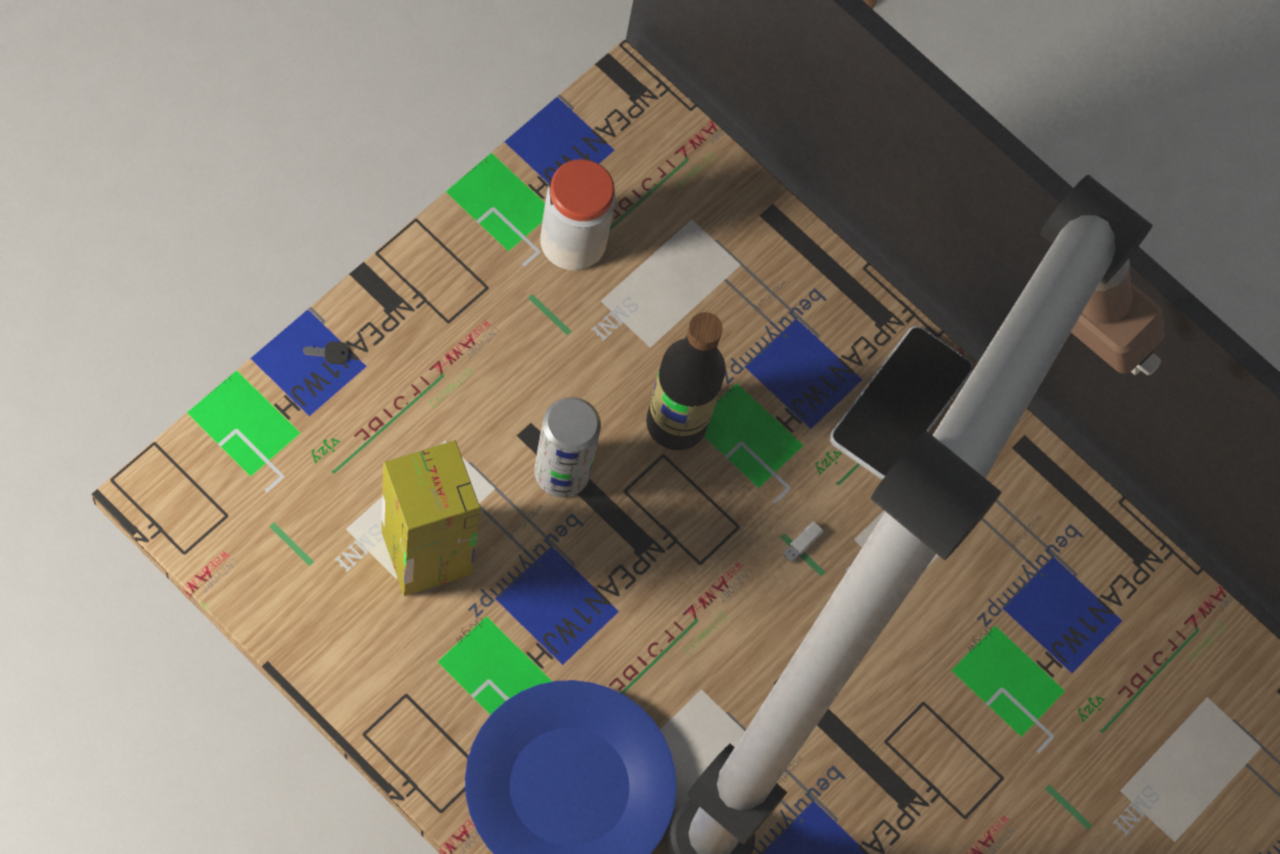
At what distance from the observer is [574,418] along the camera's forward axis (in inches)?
96.08

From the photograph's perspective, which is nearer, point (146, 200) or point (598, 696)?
point (598, 696)

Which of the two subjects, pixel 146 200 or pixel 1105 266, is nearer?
pixel 1105 266

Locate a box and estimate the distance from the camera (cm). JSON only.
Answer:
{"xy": [429, 517], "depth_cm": 233.2}

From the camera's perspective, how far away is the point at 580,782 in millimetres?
2452

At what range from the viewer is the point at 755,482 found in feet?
8.46

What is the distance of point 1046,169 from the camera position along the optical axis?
237.1cm

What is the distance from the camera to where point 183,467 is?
8.293 ft

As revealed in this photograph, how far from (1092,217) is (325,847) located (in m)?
1.52

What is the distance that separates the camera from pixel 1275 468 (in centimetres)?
239.9

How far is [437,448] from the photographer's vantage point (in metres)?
2.36

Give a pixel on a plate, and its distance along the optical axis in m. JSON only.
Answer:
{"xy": [570, 774], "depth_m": 2.454}

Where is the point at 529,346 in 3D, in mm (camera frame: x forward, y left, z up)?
(2607, 107, 78)

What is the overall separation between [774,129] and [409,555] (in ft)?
1.97

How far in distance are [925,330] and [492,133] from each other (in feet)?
3.56

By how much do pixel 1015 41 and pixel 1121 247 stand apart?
171.4 cm

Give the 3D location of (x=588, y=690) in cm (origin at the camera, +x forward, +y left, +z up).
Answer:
(247.1, 4.7, -24.3)

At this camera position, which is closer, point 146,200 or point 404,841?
point 404,841

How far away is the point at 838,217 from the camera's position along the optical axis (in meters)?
2.70
